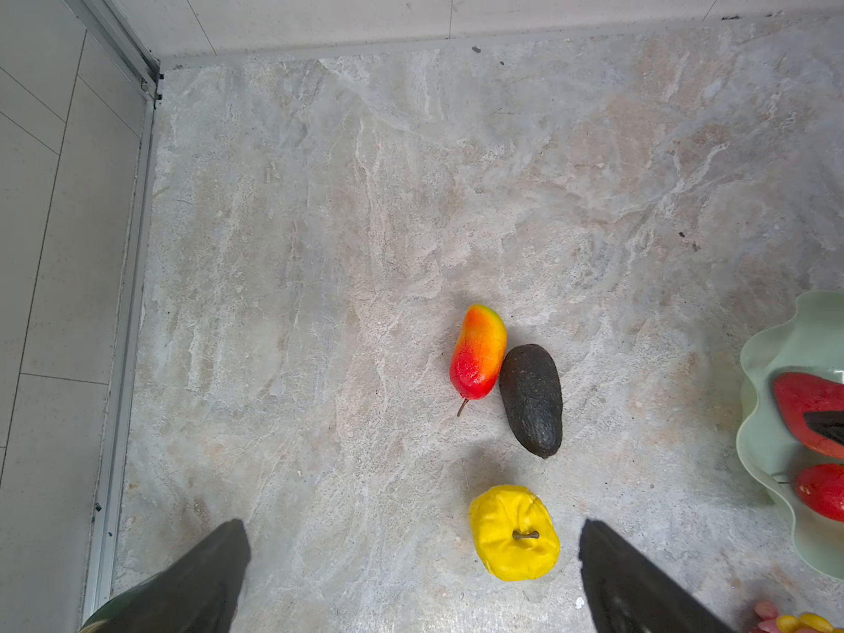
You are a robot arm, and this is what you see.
Operator: If you covered the half of the photo that doesn't show the marble, which half would stay visible, left or right?
Robot: right
Operator: Moving at the same steady speed straight from the camera, which could the gripper reach first, the marble or the lumpy yellow plastic fruit at pixel (515, 537)?
Robot: the lumpy yellow plastic fruit
Operator: If this image were split down the middle into two tiles, which tile would hold the marble, left or right?
Robot: right
